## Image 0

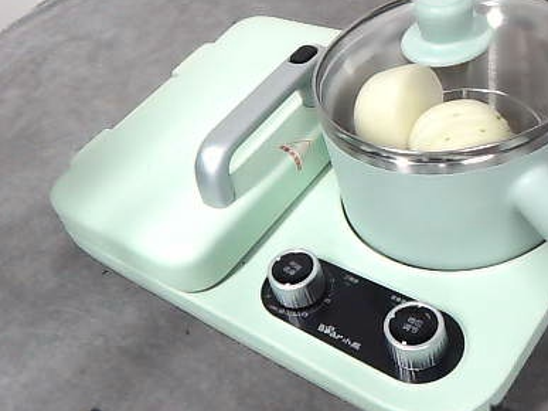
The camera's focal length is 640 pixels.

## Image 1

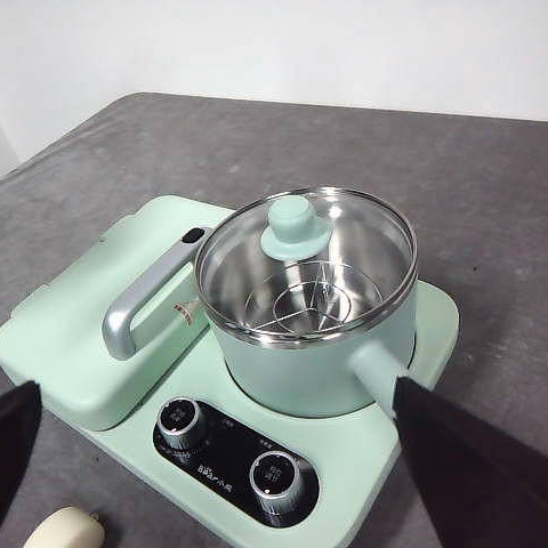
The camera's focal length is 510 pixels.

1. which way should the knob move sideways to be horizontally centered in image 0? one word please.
left
